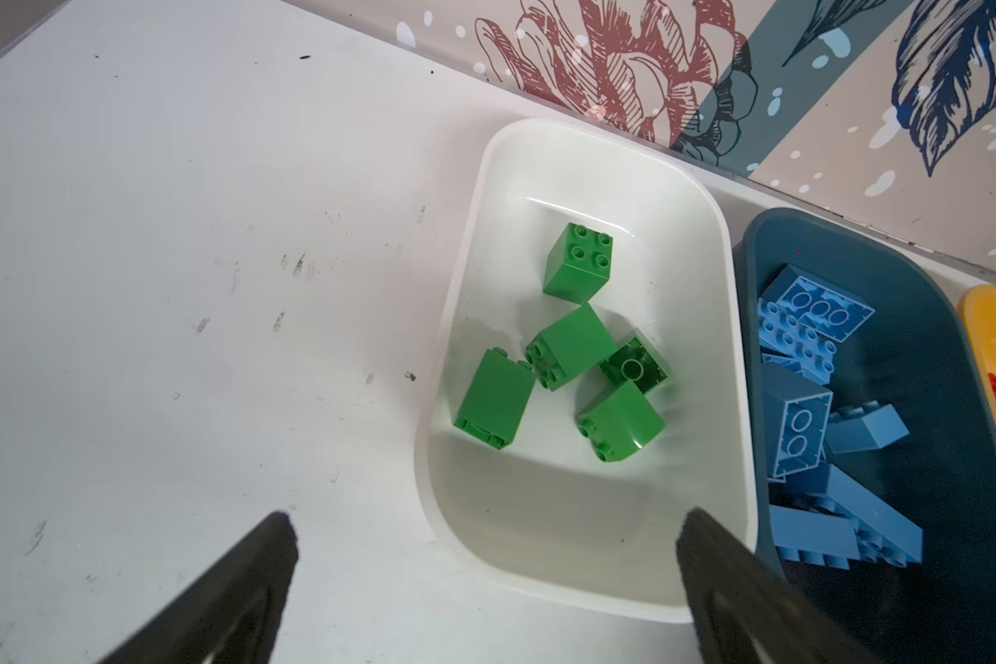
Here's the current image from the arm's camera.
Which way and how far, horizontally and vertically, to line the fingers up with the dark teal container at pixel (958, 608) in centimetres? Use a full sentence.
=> The end effector points straight at the dark teal container at pixel (958, 608) after shifting 26.6 centimeters right and 15.6 centimeters down.
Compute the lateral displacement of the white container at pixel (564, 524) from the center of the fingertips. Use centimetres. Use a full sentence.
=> The lateral move that lines the hand up with the white container at pixel (564, 524) is 4.7 centimeters right.
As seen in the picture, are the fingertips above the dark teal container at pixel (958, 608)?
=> Yes.
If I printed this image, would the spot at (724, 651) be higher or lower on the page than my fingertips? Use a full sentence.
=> The spot at (724, 651) is lower in the image.
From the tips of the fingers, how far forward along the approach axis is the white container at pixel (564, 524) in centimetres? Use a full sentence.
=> The remaining forward travel before the fingers are even with the white container at pixel (564, 524) is 8.7 centimeters.
